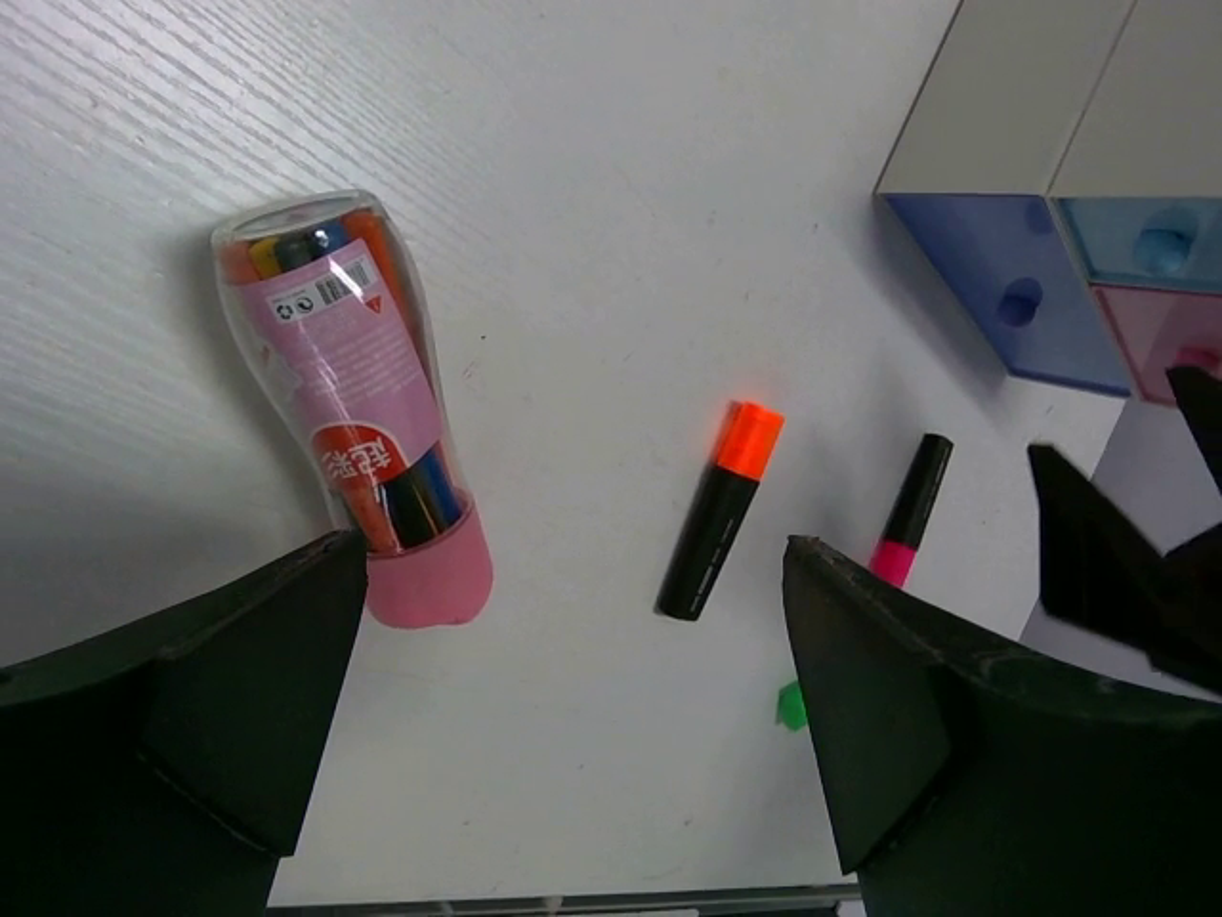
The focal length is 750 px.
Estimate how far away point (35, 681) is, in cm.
7.5
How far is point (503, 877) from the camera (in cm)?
33.7
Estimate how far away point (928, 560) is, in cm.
52.3
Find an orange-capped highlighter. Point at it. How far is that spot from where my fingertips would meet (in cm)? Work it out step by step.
Where the fingertips would meet: at (569, 550), depth ≈ 14.9 cm
Orange-capped highlighter: at (753, 428), depth ≈ 33.8 cm
Ahead = object depth - fingertip depth = 33.8 - 14.9 = 18.9 cm
Right of the fingertips ≈ 7.6 cm
Down from the fingertips ≈ -3.3 cm
Distance = √(ahead² + right² + down²) = √(18.9² + 7.6² + (-3.3)²) = 20.6 cm
